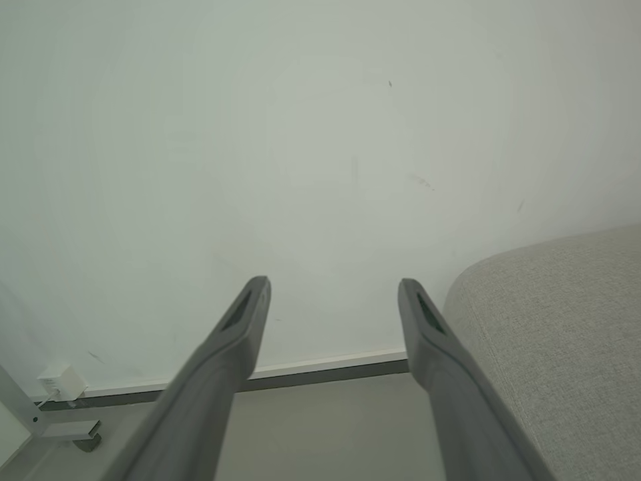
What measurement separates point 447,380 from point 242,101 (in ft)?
1.915

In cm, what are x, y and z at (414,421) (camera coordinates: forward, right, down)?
(61.6, 18.5, 36.0)

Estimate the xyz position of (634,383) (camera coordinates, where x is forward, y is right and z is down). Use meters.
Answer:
(0.216, 0.233, 0.105)

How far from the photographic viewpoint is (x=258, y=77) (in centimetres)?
55.2

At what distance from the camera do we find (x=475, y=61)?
491 millimetres

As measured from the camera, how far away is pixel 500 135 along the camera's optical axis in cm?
52.3

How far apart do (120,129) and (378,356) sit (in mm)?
684

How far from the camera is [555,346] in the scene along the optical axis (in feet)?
0.913

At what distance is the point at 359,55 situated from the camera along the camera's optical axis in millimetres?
516

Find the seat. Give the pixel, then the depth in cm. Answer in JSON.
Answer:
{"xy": [619, 347], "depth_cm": 24.4}

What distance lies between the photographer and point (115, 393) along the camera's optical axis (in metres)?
0.904

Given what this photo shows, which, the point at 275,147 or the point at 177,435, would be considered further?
the point at 275,147

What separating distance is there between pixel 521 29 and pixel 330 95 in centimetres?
29.1

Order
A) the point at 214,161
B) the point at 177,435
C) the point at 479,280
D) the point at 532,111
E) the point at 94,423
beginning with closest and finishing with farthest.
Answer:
the point at 177,435 → the point at 479,280 → the point at 532,111 → the point at 214,161 → the point at 94,423

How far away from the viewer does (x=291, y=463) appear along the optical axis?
61.7cm

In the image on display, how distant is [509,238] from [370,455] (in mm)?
481

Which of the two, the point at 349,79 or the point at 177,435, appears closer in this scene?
the point at 177,435

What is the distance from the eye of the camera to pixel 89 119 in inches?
24.64
